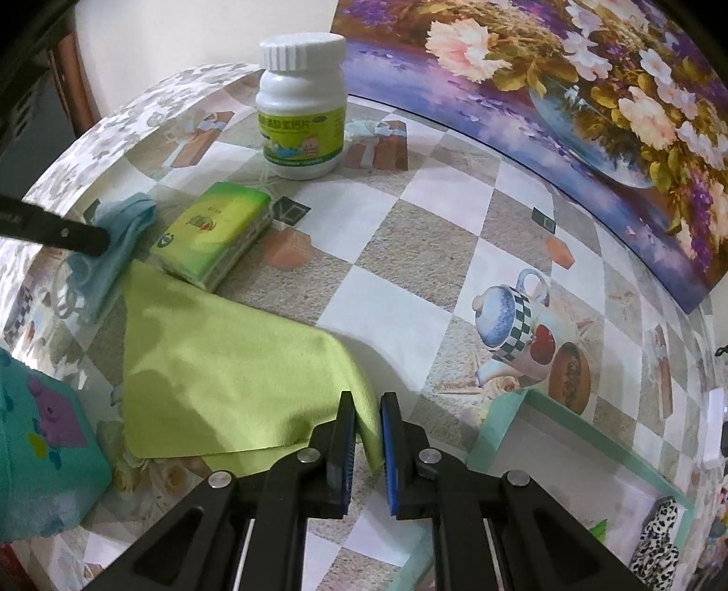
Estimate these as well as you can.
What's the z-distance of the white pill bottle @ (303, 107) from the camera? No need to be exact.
~14 centimeters

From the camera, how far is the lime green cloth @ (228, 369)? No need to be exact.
~12 centimeters

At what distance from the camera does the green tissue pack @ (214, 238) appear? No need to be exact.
~14 centimeters

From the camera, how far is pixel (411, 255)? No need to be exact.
~17 centimeters

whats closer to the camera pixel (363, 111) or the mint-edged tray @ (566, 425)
The mint-edged tray @ (566, 425)

